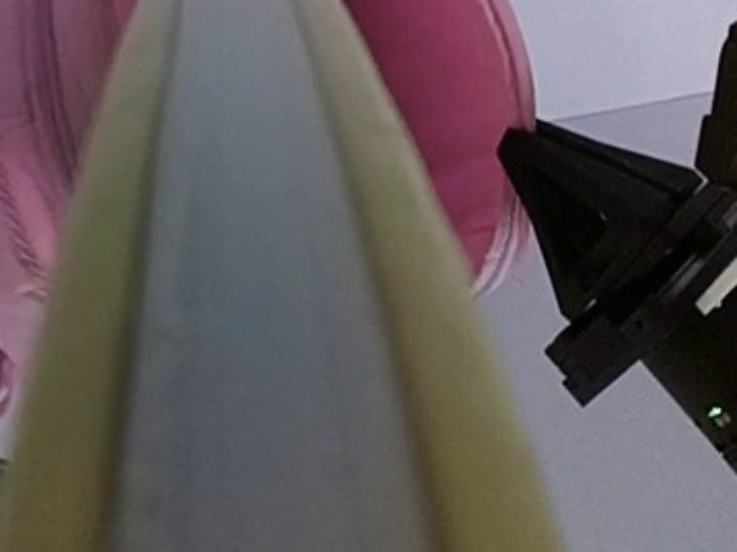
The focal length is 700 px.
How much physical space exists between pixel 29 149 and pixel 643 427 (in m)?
0.73

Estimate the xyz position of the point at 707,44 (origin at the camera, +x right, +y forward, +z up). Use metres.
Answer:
(0.443, 0.798, 0.278)

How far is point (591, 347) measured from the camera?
24.8 centimetres

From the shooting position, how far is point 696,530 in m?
0.71

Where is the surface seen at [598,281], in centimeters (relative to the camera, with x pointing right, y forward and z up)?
(8.6, 25.5, -0.3)

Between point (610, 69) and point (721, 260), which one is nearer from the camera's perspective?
point (721, 260)

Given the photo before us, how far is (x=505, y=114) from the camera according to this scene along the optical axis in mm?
280

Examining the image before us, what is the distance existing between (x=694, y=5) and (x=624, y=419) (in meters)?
0.48

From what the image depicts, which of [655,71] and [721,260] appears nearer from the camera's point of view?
[721,260]

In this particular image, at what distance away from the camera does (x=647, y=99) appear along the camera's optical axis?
2.986 ft

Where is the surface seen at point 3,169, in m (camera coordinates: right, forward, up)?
(-0.132, 0.228, 0.038)

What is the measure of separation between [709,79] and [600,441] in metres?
0.50

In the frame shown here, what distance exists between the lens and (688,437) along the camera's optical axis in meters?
0.75

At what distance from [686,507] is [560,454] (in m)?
0.17

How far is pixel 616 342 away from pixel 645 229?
4.2 cm

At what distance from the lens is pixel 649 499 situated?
74.4 centimetres

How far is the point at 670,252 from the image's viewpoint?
0.24m

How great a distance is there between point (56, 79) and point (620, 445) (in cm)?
73.5

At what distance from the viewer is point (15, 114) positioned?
0.23 m

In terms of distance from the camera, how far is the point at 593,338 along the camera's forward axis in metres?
0.25
